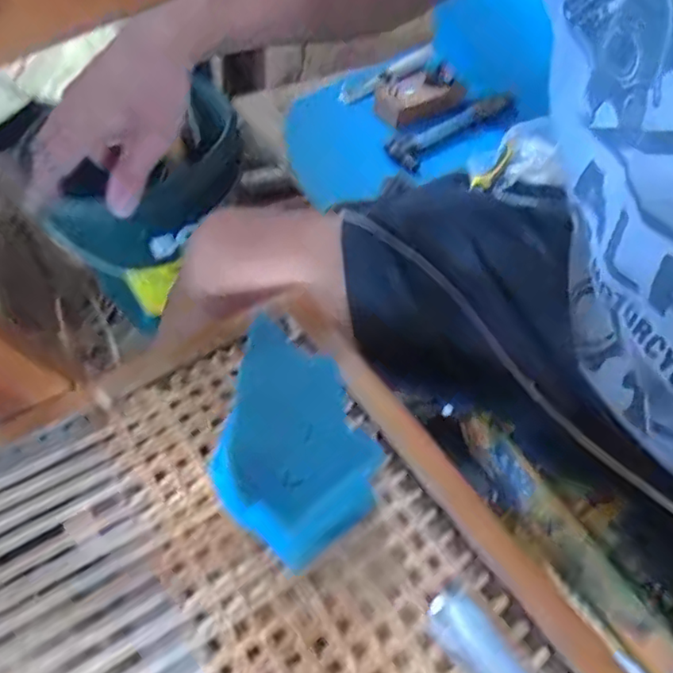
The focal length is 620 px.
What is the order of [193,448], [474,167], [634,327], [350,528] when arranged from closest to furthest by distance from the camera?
[634,327]
[350,528]
[193,448]
[474,167]

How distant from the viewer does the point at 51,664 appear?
0.319 m

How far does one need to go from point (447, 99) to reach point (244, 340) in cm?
56.2

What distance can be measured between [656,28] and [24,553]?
0.398m

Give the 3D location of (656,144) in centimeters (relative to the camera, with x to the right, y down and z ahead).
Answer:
(11.9, -7.1, 22.9)

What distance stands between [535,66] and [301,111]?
33.9 cm

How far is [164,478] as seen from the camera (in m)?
0.386

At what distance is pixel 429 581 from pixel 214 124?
2.120 ft

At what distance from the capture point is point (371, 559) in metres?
0.353

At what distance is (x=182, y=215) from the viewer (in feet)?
2.737

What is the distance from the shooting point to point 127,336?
100.1cm

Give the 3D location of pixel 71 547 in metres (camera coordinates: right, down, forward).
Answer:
(-0.153, 0.122, 0.357)

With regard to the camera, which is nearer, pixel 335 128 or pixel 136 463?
pixel 136 463

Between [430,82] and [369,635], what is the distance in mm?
714

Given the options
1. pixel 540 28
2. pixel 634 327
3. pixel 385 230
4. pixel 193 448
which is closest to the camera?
pixel 634 327

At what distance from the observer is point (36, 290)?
1325 mm

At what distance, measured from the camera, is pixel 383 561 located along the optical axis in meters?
0.352

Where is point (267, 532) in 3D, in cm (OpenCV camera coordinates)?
(-3.6, 10.1, 31.9)

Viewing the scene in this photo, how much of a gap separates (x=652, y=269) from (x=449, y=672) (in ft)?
0.722

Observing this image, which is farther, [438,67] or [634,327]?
[438,67]

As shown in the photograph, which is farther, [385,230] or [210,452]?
[385,230]

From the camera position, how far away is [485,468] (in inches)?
20.31

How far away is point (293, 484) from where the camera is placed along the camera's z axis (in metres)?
0.327
